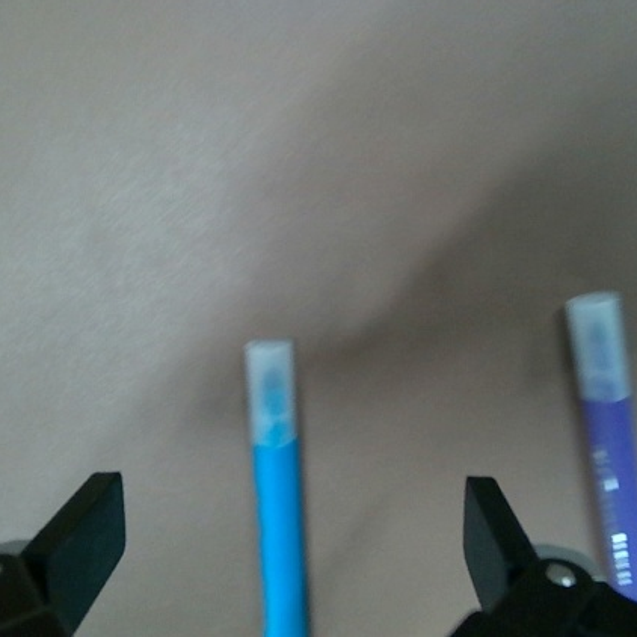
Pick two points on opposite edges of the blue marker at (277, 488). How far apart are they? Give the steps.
Real size ≈ 1.6 cm
Edges: (256, 490), (299, 487)
Apparent size = √((299 - 256)² + (490 - 487)²) = 43 px
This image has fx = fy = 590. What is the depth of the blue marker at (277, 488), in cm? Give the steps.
Depth = focal length · real size / apparent size = 590 · 1.6 / 43 = 22.0 cm
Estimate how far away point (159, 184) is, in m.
0.199
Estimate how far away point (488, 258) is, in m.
0.204
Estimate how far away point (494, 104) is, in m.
0.196
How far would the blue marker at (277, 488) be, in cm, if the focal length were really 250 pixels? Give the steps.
Depth = focal length · real size / apparent size = 250 · 1.6 / 43 = 9.3 cm
